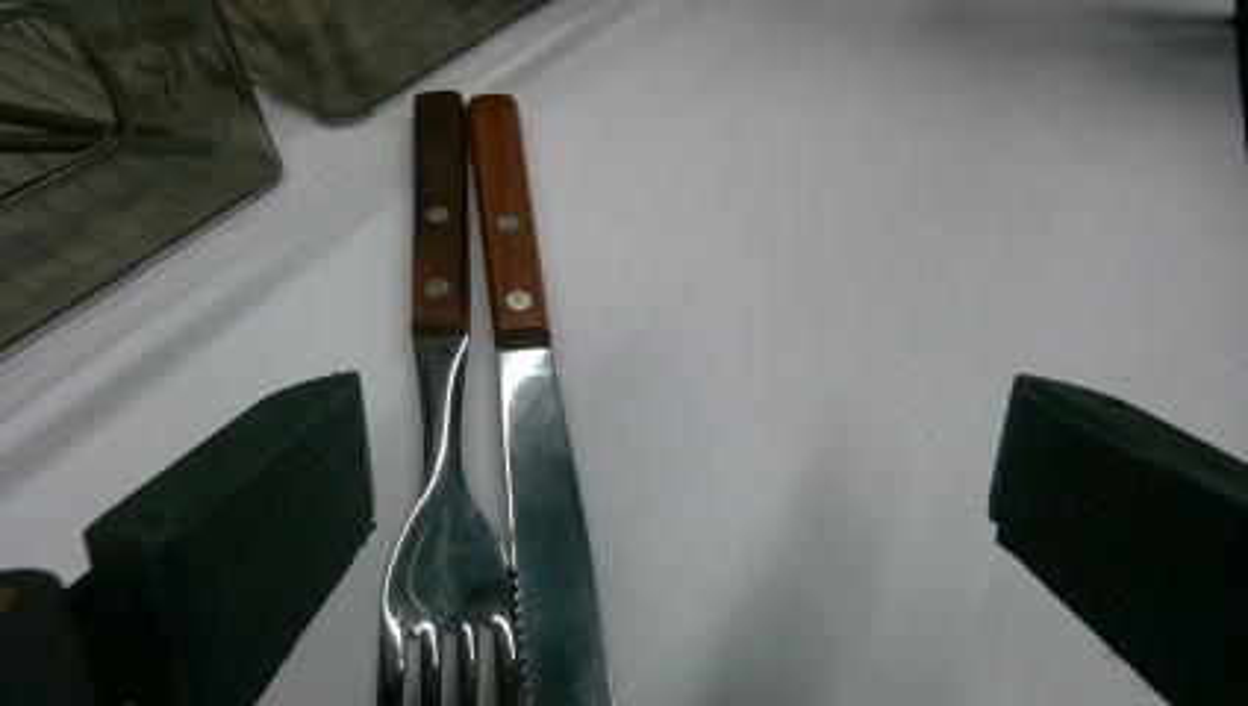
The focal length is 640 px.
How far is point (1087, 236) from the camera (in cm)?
20.0
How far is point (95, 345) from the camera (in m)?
0.15
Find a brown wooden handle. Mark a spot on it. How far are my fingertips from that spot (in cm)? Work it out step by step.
Where the fingertips would meet: pixel (678, 395), depth ≈ 11.4 cm
Brown wooden handle: pixel (504, 204), depth ≈ 17.3 cm
Ahead = object depth - fingertip depth = 17.3 - 11.4 = 5.9 cm
Right of the fingertips ≈ -4.2 cm
Down from the fingertips ≈ -4.8 cm
Straight-line distance = sqrt(ahead^2 + right^2 + down^2) = sqrt(5.9^2 + (-4.2)^2 + (-4.8)^2) = 8.7 cm
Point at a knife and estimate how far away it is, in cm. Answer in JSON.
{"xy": [551, 563], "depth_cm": 12.2}
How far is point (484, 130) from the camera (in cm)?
19.1
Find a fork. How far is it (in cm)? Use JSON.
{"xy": [448, 575], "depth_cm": 12.0}
